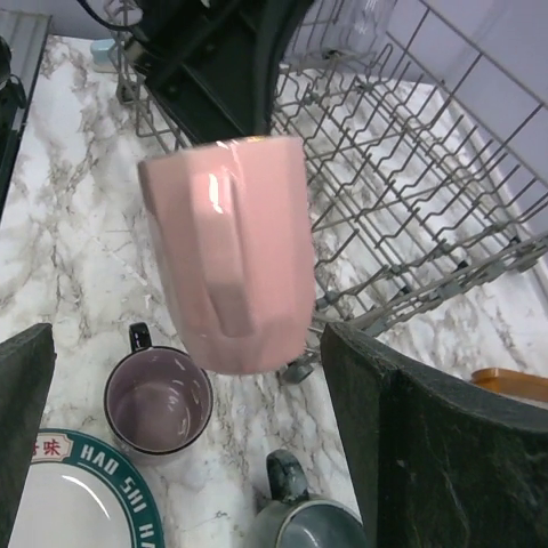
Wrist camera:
Depth of the mauve mug located at (159,399) from the viewer, in millimeters? No need to be exact.
roughly 443 mm

How much do the fingers need to go left or right to get in line with the grey mug located at (299,520), in millimeters? No need to be exact.
81 mm to the right

For alignment with the mauve mug located at (159,399), what lateral step should the arm take, in millimeters? No need to be exact.
40 mm to the left

